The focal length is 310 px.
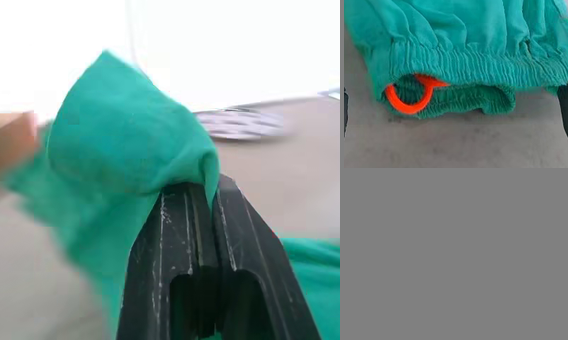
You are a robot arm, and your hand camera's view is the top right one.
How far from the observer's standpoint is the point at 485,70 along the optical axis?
0.547 ft

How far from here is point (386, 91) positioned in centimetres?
15.3

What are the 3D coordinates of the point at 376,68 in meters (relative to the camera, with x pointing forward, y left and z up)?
(0.155, 0.041, 0.008)

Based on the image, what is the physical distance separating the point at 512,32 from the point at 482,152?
0.075m

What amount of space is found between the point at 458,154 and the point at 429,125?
0.022 m

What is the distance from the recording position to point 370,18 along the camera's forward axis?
0.537ft

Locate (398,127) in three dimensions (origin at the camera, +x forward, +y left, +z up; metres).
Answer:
(0.172, 0.032, -0.024)

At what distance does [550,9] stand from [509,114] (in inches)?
3.08

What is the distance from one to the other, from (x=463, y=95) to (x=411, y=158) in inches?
1.84

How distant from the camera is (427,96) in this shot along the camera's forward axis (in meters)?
0.163

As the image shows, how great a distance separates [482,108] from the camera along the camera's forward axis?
18.8 centimetres

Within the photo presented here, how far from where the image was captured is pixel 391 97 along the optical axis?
152mm

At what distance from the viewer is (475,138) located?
0.181m

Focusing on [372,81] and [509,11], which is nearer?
[372,81]

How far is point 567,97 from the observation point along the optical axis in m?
0.101

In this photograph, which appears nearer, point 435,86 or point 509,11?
point 435,86

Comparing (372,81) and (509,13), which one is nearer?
(372,81)

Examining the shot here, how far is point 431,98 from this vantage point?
17.8 cm

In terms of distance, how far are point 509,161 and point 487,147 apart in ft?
0.045

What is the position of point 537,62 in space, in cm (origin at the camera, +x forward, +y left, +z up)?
(18.8, -4.8, 1.3)

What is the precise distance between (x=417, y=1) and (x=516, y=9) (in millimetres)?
66
